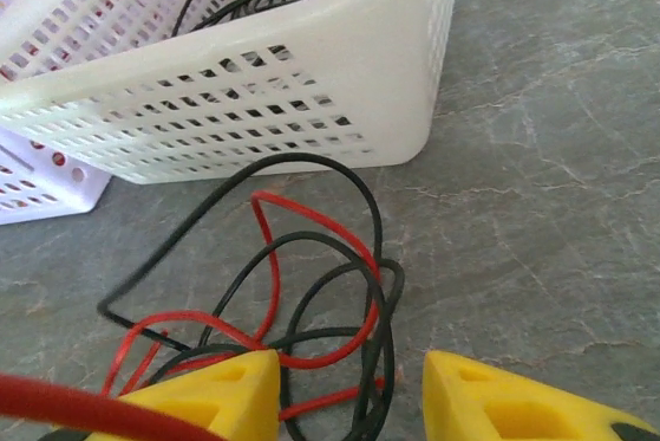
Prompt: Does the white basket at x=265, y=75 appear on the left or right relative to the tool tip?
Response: Left.

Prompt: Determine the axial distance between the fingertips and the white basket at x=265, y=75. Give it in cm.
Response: 8.3 cm.

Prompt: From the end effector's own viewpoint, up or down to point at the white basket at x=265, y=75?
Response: Up.

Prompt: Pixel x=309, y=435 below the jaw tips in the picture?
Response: Yes.

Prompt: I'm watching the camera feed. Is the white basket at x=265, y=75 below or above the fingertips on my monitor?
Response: Above.

